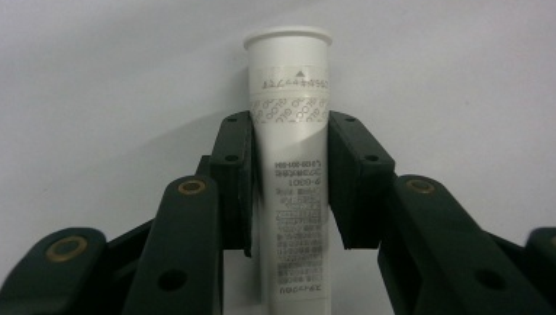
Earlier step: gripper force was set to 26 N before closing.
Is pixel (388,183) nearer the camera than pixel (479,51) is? Yes.
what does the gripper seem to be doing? Gripping a white tube
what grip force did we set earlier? The grip force was set to 26 N.
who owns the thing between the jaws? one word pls Unknown
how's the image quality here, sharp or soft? Somewhat soft and dim
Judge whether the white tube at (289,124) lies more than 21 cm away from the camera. No.
